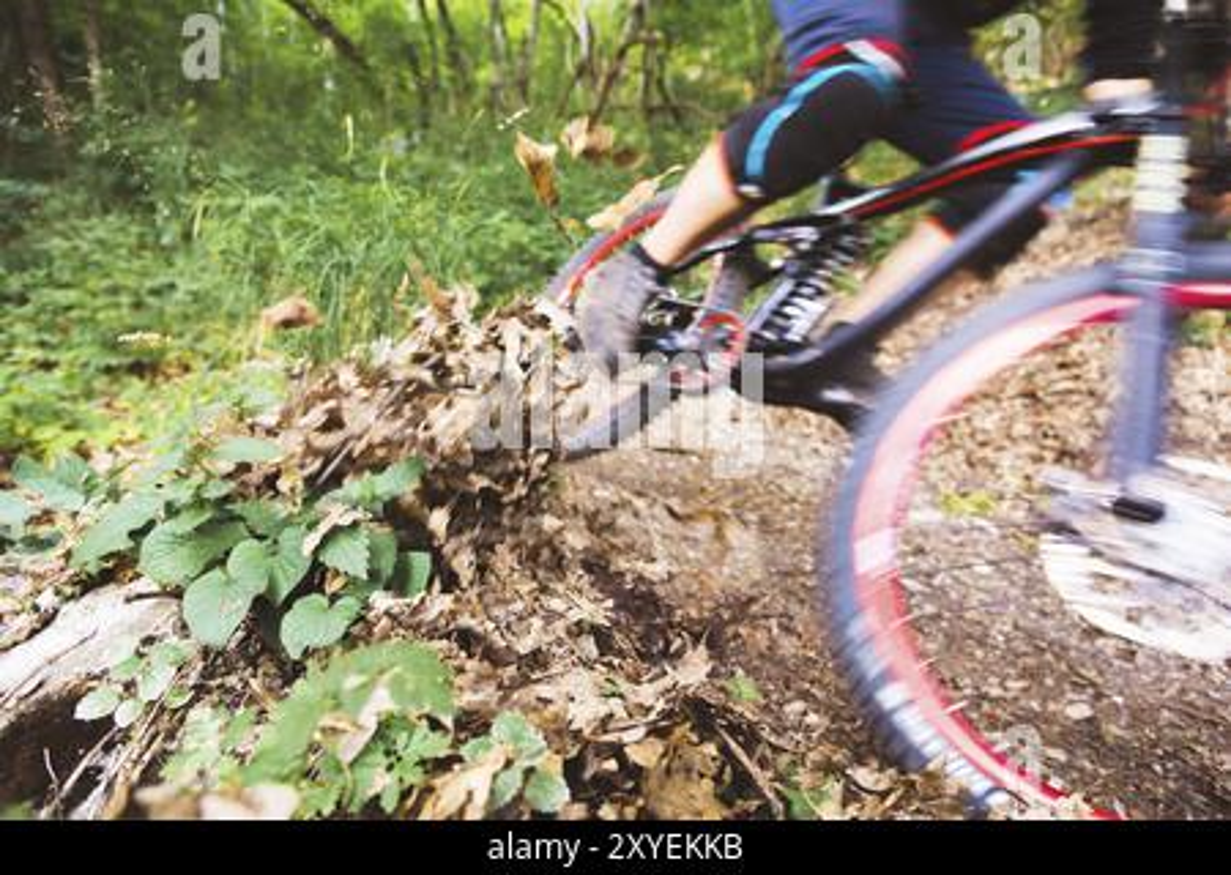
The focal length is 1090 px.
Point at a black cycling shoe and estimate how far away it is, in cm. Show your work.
Location: (616, 307)
Opposite edges: (600, 362), (636, 252)
Apparent size = √((636 − 600)² + (362 − 252)²) = 116 px
Real size ≈ 16.2 cm
Distance from the camera = focal length × real size / apparent size = 1090 × 16.2 / 116 = 152.2 cm
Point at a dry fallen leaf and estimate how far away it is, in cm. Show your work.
Location: (250, 805)
Opposite edges: (201, 808), (296, 799)
Apparent size = √((296 − 201)² + (808 − 799)²) = 95 px
Real size ≈ 7.7 cm
Distance from the camera = focal length × real size / apparent size = 1090 × 7.7 / 95 = 88.3 cm
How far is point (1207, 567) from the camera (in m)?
1.002
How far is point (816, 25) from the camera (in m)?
1.298
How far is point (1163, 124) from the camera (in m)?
1.065
